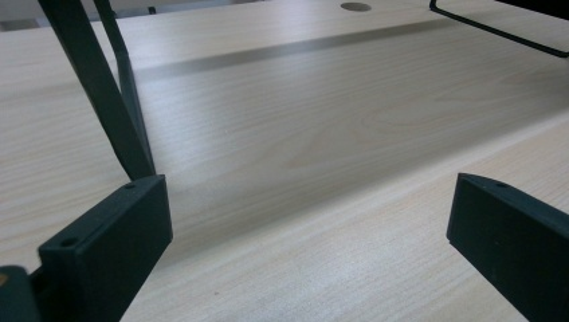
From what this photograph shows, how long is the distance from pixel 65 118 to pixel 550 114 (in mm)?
323

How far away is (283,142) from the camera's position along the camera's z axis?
16.9 cm

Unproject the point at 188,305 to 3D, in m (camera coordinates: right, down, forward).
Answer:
(-0.034, 0.050, 0.101)

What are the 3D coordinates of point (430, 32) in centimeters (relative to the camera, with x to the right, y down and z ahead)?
(15.9, -14.0, 31.6)

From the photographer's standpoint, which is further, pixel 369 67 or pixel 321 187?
pixel 369 67

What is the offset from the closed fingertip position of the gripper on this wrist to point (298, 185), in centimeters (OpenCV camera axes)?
(-0.3, 0.5, 3.1)

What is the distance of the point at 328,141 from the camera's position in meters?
0.171

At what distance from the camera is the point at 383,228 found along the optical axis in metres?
0.127

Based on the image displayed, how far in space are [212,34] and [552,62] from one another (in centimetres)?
32.4

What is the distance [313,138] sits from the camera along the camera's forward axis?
0.565 ft

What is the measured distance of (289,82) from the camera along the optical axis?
221mm

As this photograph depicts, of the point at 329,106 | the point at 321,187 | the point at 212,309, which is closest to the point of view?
the point at 212,309

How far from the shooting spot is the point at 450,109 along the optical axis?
202 millimetres

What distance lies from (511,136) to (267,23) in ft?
0.826

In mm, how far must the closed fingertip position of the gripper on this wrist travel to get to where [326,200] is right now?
29

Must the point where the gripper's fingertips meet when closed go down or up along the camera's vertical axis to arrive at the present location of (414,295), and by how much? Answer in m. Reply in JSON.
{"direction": "down", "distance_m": 0.042}

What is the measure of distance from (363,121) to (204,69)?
0.433 ft

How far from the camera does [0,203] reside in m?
0.131

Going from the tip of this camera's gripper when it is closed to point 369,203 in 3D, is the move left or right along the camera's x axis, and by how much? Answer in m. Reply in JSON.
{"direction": "right", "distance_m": 0.030}

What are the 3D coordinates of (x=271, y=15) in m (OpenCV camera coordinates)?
(-0.015, -0.172, 0.341)

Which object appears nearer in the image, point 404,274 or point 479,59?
point 404,274

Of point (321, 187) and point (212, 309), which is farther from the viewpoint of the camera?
point (321, 187)

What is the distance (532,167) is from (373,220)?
10.5 cm

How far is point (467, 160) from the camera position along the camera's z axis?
0.164 meters

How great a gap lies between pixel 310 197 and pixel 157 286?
73mm

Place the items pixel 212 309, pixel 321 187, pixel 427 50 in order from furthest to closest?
pixel 427 50 > pixel 321 187 > pixel 212 309

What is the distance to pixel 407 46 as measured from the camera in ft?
0.935
